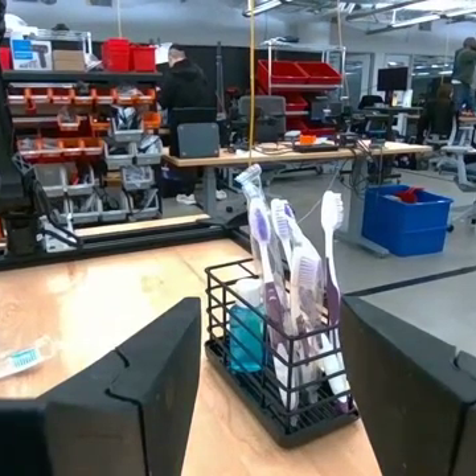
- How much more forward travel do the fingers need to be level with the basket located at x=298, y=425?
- Roughly 17.0 centimetres.
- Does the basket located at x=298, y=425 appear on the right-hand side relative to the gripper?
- yes
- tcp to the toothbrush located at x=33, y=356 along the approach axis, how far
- It's 28.5 centimetres.
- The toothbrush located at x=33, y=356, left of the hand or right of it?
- Hmm, left.
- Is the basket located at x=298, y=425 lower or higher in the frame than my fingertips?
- The basket located at x=298, y=425 is lower in the frame.
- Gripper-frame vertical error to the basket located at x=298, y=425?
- The gripper's vertical error to the basket located at x=298, y=425, expressed in its own frame, is 20.1 centimetres down.
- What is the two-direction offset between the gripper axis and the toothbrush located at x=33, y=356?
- It's 21.9 centimetres left and 21.9 centimetres down in the gripper's frame.
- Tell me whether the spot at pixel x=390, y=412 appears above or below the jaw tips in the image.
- In the image, the spot at pixel x=390, y=412 is below the jaw tips.
